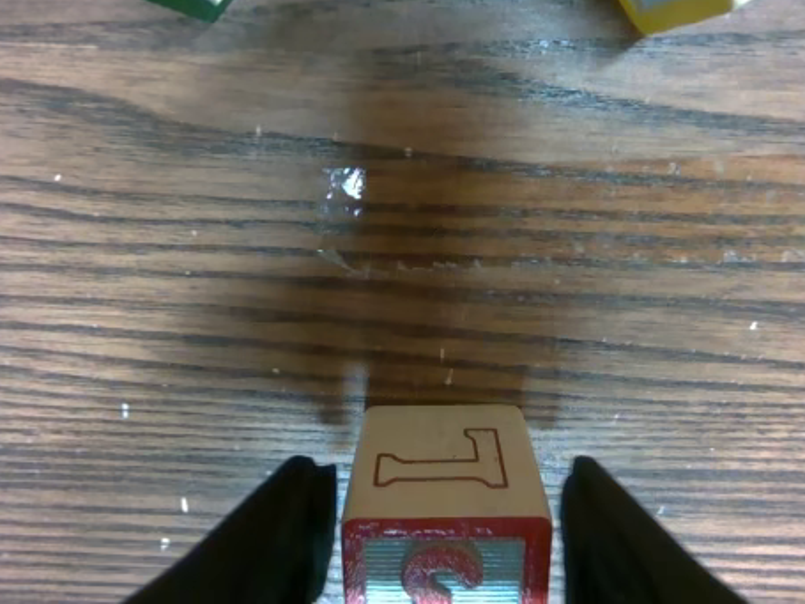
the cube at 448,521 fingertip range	1.9 centimeters
